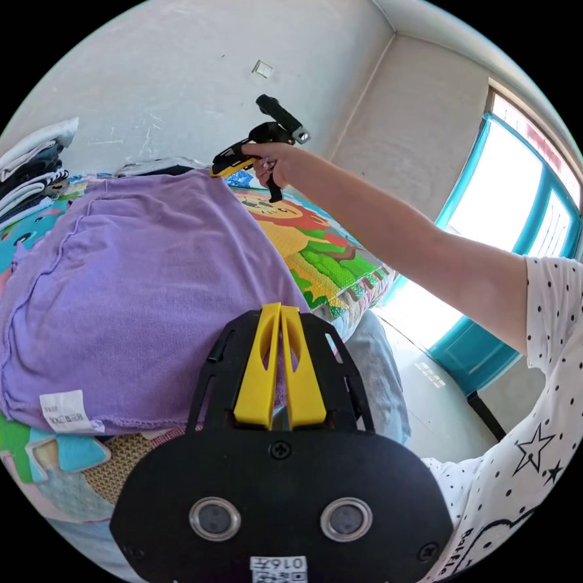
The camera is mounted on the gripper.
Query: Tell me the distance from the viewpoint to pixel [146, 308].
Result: I'd say 0.123 metres.
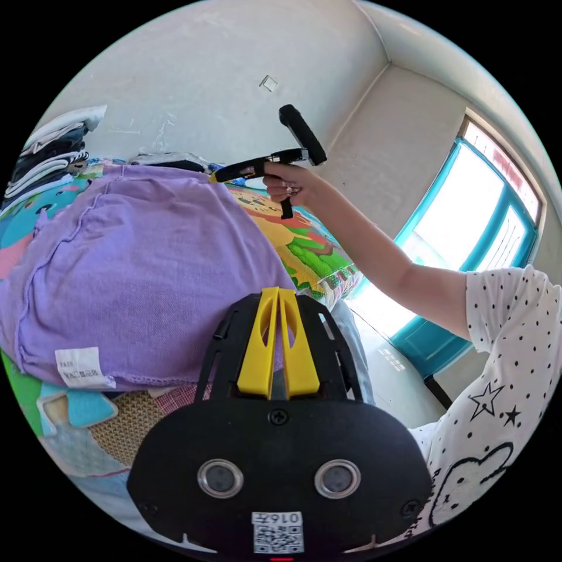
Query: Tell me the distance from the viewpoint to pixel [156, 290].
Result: I'd say 0.122 metres.
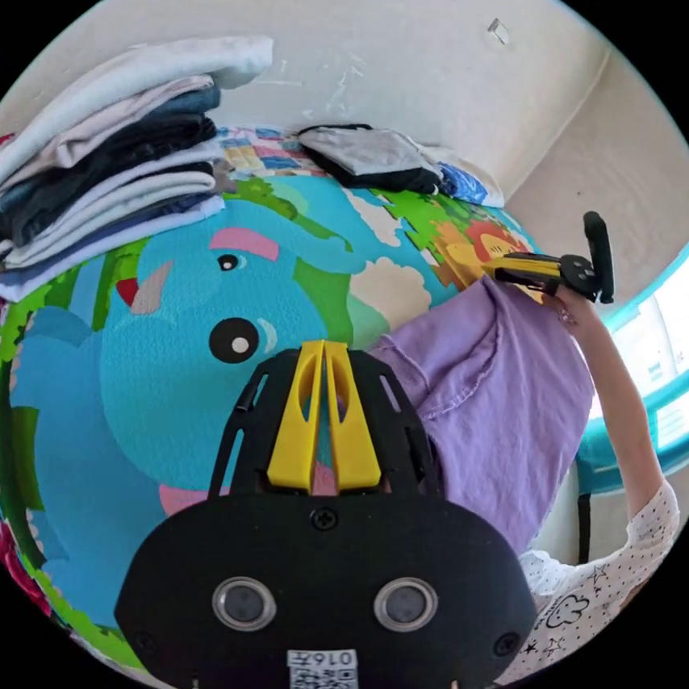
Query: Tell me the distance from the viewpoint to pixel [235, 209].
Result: I'd say 0.303 metres.
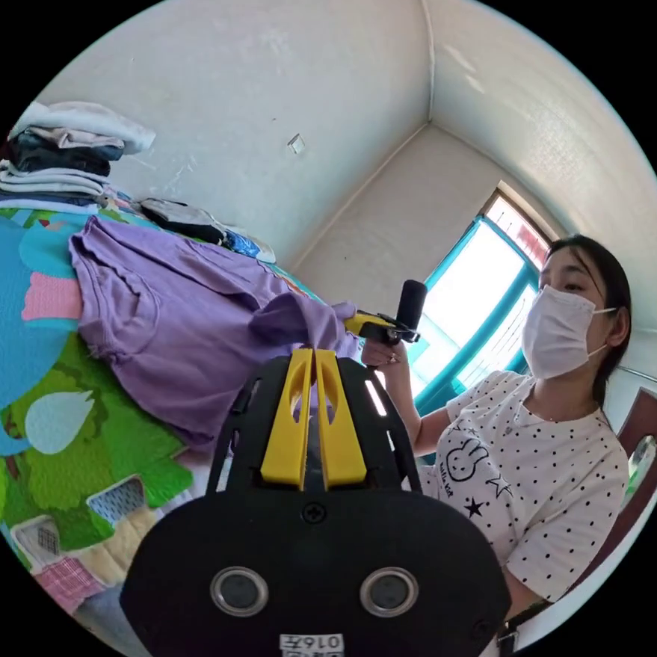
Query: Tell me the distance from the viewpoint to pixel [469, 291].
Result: I'd say 2.129 metres.
